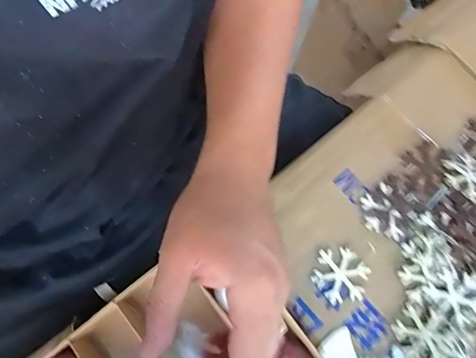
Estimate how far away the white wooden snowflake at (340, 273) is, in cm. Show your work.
Opposite edges: (338, 245), (337, 310)
Real size ≈ 6.4 cm
Apparent size = √((338 − 337)² + (310 − 245)²) = 65 px
Focal length ≈ 390 px
Distance = focal length × real size / apparent size = 390 × 6.4 / 65 = 38.4 cm
